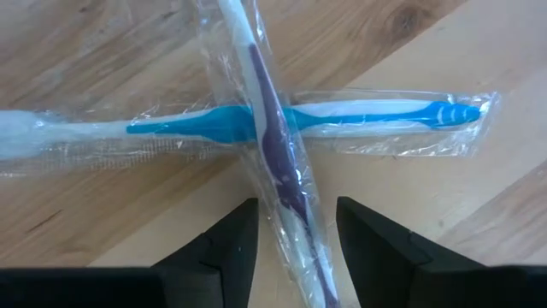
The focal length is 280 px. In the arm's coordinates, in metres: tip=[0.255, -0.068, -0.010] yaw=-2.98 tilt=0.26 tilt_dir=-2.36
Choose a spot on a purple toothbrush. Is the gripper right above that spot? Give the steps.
Purple toothbrush: pixel (278, 150)
Going straight down, the gripper lands at: (300, 204)
Error right in the picture ≈ -0.012 m
Error up in the picture ≈ 0.024 m
Picture right, in the arm's axes = (cos(yaw), sin(yaw)) = (cos(-2.98), sin(-2.98)) = (-0.987, -0.161)
Picture up, in the arm's axes = (-sin(yaw), cos(yaw)) = (0.161, -0.987)
Move = error right × picture right + error up × picture up = -0.012 × (-0.987, -0.161) + 0.024 × (0.161, -0.987) = (0.016, -0.022) m
Goal = tip + move = (0.255, -0.068) + (0.016, -0.022) = (0.271, -0.090) m
Length of the move = √(0.016² + (-0.022)²) = 0.027 m
Lined up (within 0.02 m)? 0.027 ≥ 0.02, so no
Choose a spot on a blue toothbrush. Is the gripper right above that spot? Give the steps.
Blue toothbrush: pixel (214, 126)
Going straight down, the gripper lands at: (300, 204)
Error right in the picture ≈ -0.032 m
Error up in the picture ≈ 0.033 m
Picture right, in the arm's axes = (cos(yaw), sin(yaw)) = (cos(-2.98), sin(-2.98)) = (-0.987, -0.161)
Picture up, in the arm's axes = (-sin(yaw), cos(yaw)) = (0.161, -0.987)
Move = error right × picture right + error up × picture up = -0.032 × (-0.987, -0.161) + 0.033 × (0.161, -0.987) = (0.037, -0.027) m
Goal = tip + move = (0.255, -0.068) + (0.037, -0.027) = (0.292, -0.095) m
Length of the move = √(0.037² + (-0.027)²) = 0.046 m
Lined up (within 0.02 m)? 0.046 ≥ 0.02, so no
